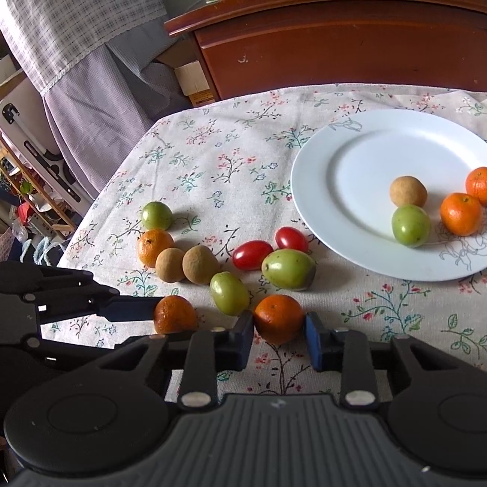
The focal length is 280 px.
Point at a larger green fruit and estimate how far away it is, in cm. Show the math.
Location: (289, 269)
Opposite edges: (261, 264), (314, 274)
Size in pixels = sqrt((314 - 261)^2 + (274 - 264)^2) = 54 px
True size ≈ 3.5 cm
Depth = focal length * true size / size in pixels = 280 * 3.5 / 54 = 18.1 cm
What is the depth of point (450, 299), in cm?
15.3
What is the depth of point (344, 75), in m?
0.310
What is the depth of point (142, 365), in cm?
6.8
